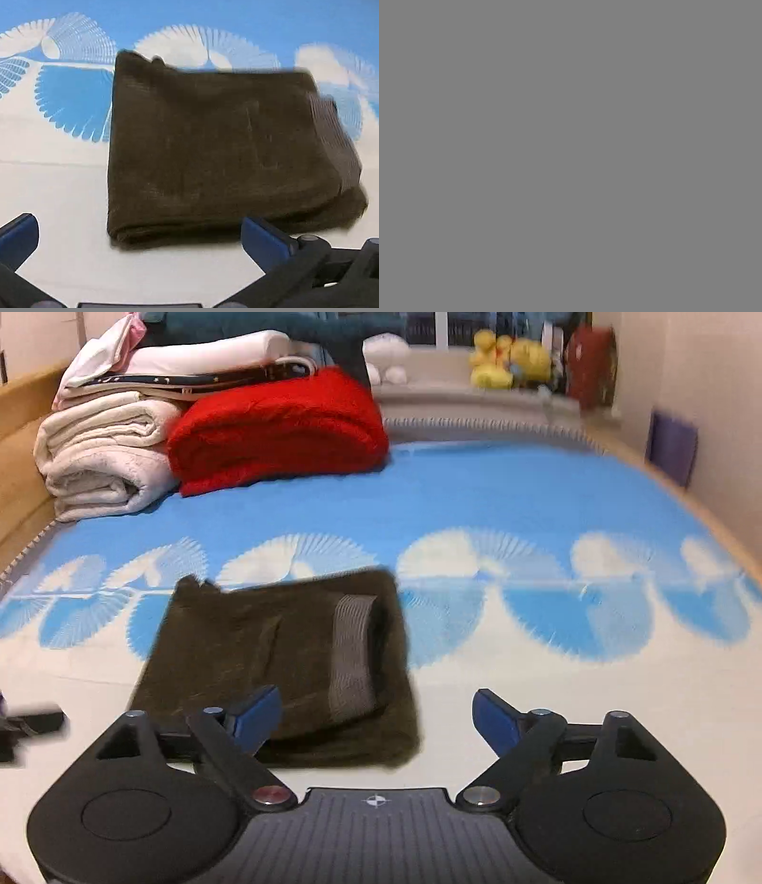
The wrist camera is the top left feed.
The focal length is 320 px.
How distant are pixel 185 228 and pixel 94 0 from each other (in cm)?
58.5

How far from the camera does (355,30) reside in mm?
764

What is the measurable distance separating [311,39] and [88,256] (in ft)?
2.177

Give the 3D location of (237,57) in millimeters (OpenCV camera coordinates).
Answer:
(94, -184, 583)

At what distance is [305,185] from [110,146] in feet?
0.746

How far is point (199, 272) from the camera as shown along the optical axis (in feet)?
1.084

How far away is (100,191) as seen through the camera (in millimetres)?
370

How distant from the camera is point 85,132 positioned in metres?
0.421

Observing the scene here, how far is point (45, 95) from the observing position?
45.1cm

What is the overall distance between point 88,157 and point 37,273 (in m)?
0.164

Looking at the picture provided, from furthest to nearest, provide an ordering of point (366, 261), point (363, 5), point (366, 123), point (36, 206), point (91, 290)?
1. point (363, 5)
2. point (366, 123)
3. point (36, 206)
4. point (91, 290)
5. point (366, 261)

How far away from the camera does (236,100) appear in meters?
0.416

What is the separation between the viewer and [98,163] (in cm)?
39.5

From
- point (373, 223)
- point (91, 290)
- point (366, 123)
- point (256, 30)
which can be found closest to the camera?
point (91, 290)

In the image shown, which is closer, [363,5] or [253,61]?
[253,61]

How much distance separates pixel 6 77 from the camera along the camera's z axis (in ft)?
1.515

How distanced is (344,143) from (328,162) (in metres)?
0.043

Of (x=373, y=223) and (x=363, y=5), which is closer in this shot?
(x=373, y=223)

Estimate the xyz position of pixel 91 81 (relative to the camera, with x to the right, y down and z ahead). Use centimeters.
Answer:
(-15.7, -11.8, 48.5)

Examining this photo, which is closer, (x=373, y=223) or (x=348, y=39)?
(x=373, y=223)

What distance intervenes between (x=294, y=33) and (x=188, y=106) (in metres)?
0.432

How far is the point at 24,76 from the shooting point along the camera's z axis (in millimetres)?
470

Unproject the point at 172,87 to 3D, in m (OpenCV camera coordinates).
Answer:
(-0.022, -0.089, 0.416)
